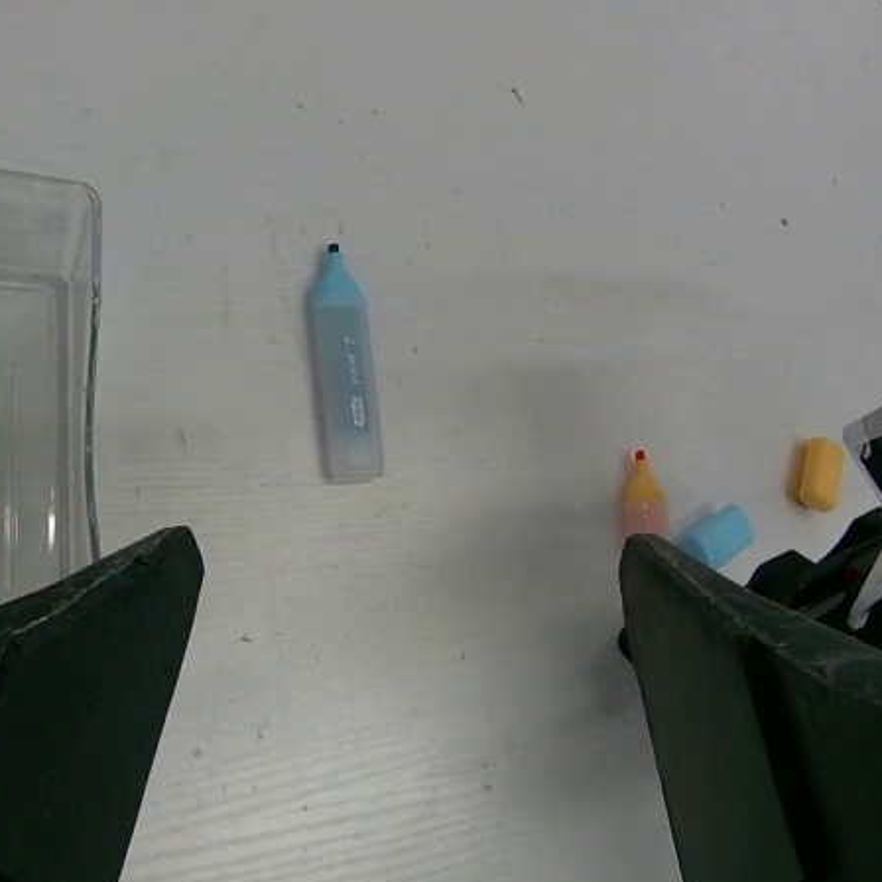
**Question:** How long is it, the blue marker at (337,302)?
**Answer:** About 10.2 cm.

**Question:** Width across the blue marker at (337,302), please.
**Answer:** About 2.3 cm.

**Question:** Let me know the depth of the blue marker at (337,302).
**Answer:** About 32.3 cm.

